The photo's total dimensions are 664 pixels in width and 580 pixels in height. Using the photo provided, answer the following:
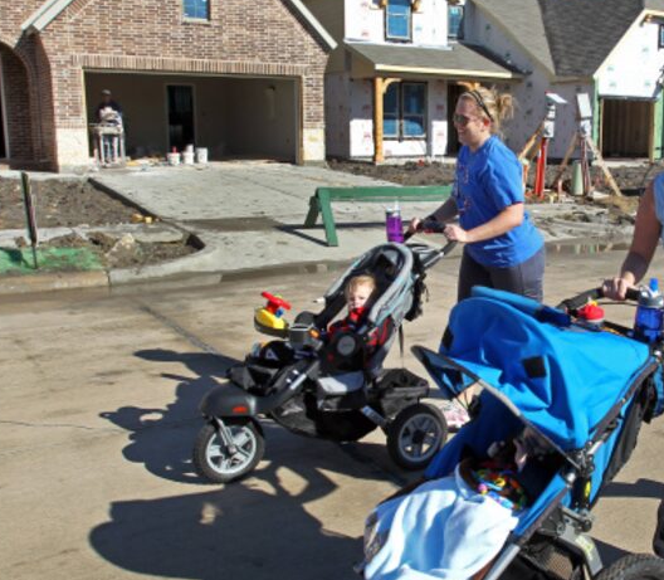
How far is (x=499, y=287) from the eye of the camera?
4.44m

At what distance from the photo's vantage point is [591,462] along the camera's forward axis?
8.01 ft

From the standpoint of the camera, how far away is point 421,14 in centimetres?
2624

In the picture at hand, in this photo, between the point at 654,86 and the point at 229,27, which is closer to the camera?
the point at 229,27

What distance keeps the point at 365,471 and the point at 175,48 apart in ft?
58.8

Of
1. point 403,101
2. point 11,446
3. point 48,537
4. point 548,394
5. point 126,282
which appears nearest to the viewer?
point 548,394

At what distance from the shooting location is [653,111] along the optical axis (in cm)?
2948

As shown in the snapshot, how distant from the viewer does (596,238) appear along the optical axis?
510 inches

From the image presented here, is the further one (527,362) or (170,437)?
(170,437)

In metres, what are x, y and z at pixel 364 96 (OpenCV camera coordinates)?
(1.01, -6.14, 24.73)

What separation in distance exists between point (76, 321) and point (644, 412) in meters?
5.71

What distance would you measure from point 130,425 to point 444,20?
2477 cm

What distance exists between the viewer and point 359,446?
4542 mm

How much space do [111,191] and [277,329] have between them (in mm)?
11652

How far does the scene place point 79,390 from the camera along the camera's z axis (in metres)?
5.35

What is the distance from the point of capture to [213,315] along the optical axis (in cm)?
758

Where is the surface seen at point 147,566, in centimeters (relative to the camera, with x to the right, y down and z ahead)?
(-76, 115, 325)

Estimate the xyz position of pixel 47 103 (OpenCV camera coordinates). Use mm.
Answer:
(-6976, -4558, 19025)

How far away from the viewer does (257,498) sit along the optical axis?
152 inches

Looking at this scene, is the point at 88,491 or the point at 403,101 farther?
the point at 403,101

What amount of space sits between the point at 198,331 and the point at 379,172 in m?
14.7

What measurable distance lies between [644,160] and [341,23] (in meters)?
12.8

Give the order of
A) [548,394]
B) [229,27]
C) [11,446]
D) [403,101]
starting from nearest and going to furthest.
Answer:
[548,394] < [11,446] < [229,27] < [403,101]
